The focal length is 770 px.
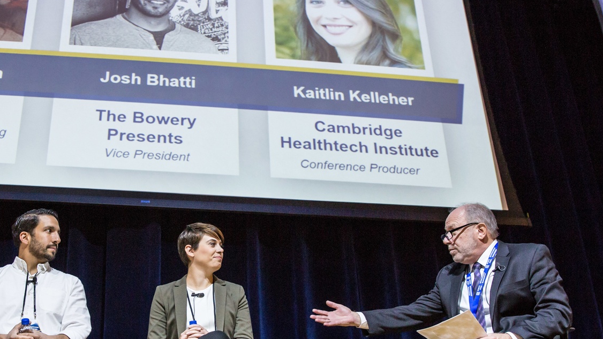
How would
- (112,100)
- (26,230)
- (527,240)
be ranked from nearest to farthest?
(26,230) → (112,100) → (527,240)

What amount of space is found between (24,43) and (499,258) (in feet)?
7.70

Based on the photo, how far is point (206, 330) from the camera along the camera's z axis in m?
2.79

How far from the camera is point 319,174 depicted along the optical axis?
3538 millimetres

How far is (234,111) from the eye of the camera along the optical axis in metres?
3.61

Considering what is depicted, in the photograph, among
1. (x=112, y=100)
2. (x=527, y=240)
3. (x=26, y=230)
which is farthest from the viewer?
(x=527, y=240)

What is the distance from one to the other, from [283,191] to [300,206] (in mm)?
107

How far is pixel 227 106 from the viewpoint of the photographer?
361 centimetres

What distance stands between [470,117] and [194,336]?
192 cm

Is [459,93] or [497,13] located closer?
[459,93]

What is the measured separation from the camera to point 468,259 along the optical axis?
2.87 meters

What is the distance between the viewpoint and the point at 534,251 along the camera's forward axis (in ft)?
8.97

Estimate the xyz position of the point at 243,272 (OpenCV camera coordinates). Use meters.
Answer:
(-0.29, 0.51, 3.83)

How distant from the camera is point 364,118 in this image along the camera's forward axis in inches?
147

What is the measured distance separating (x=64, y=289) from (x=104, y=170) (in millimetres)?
614

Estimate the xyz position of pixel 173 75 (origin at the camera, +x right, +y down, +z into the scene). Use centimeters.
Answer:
(-61, -45, 362)

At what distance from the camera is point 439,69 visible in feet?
13.2

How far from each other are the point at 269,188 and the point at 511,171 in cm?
161

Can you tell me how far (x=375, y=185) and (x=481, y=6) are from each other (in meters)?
1.81

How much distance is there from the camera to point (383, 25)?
160 inches

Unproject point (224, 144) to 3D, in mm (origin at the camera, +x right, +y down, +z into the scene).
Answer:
(-354, -116, 3513)

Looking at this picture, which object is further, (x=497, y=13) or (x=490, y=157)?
(x=497, y=13)

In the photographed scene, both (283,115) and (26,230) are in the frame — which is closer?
(26,230)
